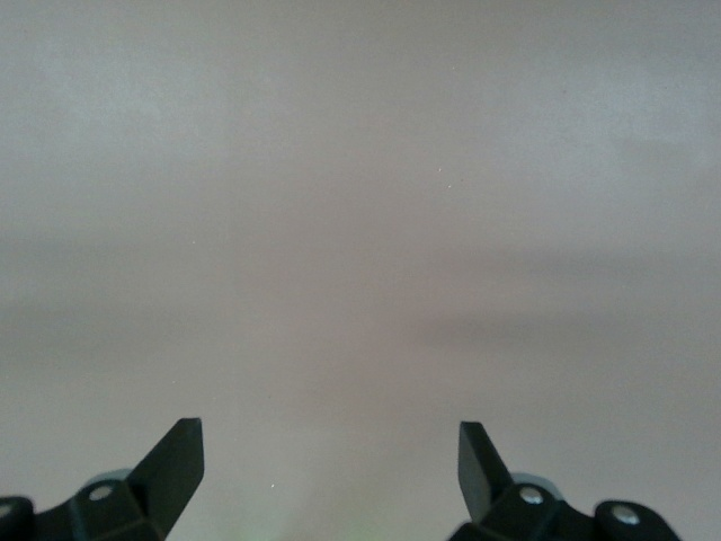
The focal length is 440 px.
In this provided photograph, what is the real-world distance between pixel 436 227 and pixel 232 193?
0.248 metres

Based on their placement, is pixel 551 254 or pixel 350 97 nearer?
pixel 350 97

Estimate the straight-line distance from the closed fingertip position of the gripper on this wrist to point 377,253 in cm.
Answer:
38.4

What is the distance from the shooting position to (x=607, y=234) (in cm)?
53.6

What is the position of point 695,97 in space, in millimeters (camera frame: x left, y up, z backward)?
(-383, 201, -498)

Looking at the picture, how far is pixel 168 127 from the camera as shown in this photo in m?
0.498

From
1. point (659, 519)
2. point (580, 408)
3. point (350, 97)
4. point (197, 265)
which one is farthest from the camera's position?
point (580, 408)

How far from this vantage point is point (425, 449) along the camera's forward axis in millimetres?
607

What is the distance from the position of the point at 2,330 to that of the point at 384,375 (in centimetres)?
49.7

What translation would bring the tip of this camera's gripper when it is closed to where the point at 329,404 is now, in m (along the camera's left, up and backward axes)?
(0.035, -0.118, -0.424)

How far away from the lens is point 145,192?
0.516 m

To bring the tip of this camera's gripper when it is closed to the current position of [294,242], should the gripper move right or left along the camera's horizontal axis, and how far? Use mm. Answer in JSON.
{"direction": "left", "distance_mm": 73}

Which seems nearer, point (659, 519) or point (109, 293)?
point (659, 519)

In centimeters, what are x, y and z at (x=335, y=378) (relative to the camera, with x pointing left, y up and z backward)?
(3.7, -14.0, -57.8)

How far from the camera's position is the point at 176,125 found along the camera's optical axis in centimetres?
49.8

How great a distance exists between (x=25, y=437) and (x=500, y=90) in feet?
2.510

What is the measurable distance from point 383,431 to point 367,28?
19.77 inches

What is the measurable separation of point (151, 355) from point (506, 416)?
0.482 m

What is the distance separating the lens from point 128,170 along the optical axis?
0.510 metres

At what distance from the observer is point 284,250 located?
1.757 feet

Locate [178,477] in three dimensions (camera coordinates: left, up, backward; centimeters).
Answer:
(5.6, -6.2, -13.1)

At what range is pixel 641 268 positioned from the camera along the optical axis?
54.7 centimetres

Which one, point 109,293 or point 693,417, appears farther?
point 693,417

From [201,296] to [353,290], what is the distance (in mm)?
192

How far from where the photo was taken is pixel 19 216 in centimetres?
52.1

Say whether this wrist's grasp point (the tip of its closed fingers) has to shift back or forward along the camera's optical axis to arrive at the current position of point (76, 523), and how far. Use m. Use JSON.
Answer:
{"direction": "back", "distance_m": 0.067}

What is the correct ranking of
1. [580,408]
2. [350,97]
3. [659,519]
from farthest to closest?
[580,408] → [350,97] → [659,519]
